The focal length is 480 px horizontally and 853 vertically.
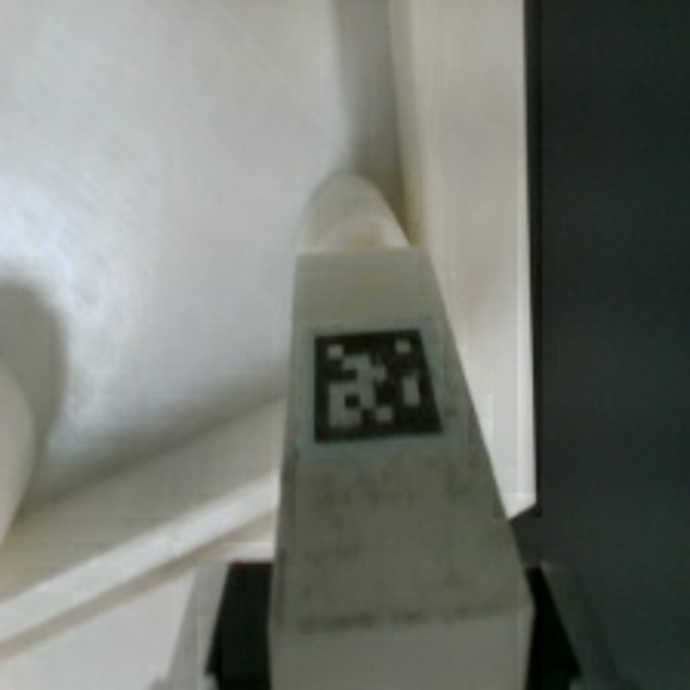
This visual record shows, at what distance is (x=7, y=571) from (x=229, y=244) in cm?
7.9

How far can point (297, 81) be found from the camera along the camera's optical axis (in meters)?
0.138

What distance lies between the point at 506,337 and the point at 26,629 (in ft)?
0.460

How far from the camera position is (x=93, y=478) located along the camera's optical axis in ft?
0.497

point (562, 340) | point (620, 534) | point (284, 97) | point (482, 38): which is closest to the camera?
point (482, 38)

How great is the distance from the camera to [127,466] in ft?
0.490

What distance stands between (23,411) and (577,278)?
177mm

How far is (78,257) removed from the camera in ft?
0.460

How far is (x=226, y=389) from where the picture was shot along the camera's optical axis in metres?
0.154

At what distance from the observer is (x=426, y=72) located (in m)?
0.116

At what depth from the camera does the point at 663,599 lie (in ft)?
0.660

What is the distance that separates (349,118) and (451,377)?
71 millimetres

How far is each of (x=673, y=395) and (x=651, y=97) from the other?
0.065m

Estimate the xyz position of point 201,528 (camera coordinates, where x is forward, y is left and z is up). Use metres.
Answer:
(0.135, 0.041, -0.029)

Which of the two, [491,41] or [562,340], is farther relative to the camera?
[562,340]

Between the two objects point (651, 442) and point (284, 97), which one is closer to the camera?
point (284, 97)

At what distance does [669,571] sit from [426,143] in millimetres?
158

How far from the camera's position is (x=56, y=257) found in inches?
5.49

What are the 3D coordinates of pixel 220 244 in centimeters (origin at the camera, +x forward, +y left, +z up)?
(14.5, 3.9, 1.6)

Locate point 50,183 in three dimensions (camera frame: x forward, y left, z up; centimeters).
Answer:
(13.5, 8.3, 2.4)

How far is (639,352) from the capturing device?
0.569 feet

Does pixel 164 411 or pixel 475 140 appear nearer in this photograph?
pixel 475 140

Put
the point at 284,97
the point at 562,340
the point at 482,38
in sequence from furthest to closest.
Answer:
the point at 562,340 → the point at 284,97 → the point at 482,38
